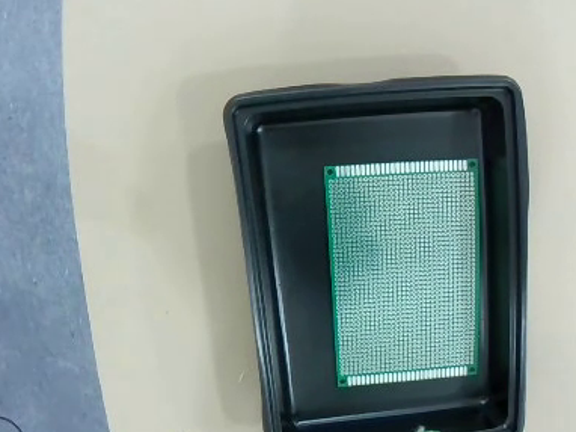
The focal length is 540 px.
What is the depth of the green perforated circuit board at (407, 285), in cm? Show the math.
Physical size ≈ 11.9 cm
Endpoints: (400, 161), (414, 380)
Size in pixels = √((414 - 400)² + (380 - 161)²) = 219 px
Depth = focal length · physical size / size in pixels = 540 · 11.9 / 219 = 29.3 cm
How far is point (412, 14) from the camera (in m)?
0.248
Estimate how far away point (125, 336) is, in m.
0.293
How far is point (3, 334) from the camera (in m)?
1.201
